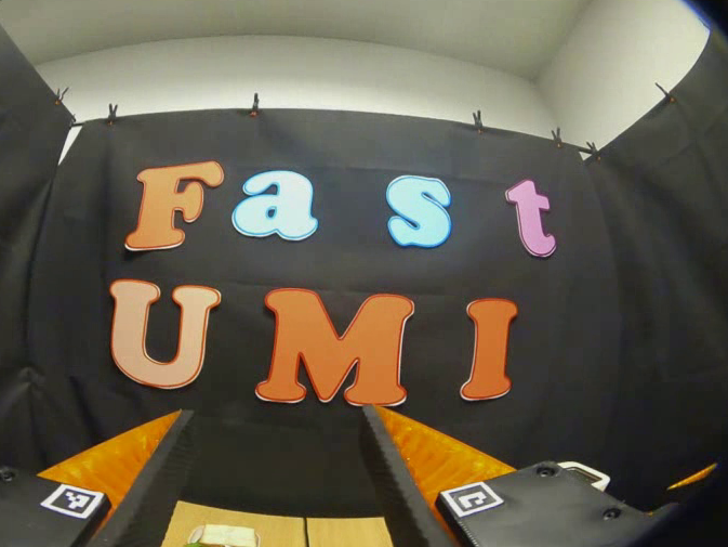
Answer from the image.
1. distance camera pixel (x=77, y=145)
78.9 centimeters.
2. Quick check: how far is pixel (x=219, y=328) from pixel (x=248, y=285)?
Estimated: 13.8 centimeters.
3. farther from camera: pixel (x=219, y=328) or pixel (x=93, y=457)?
Pixel (x=219, y=328) is farther.
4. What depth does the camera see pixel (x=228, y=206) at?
About 83.4 centimeters from the camera.
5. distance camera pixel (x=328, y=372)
I'd estimate 76.8 centimeters.
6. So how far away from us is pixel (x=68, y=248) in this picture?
Around 71.8 centimeters.
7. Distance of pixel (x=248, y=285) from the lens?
About 78.7 centimeters from the camera.
